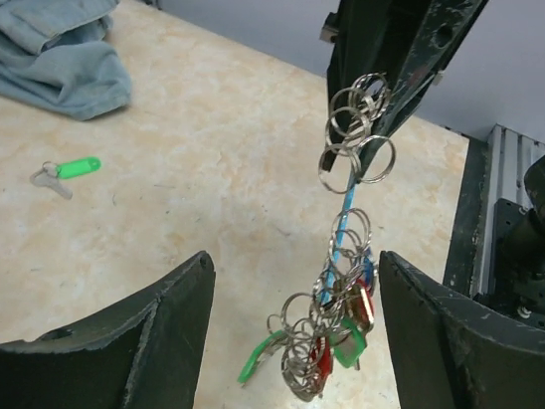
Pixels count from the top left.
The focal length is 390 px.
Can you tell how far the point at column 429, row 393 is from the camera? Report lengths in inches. 3.5 inches
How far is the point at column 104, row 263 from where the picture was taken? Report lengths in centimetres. 37.6 centimetres
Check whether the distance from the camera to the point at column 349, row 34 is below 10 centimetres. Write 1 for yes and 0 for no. 0
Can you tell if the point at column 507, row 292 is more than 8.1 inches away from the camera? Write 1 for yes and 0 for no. 1
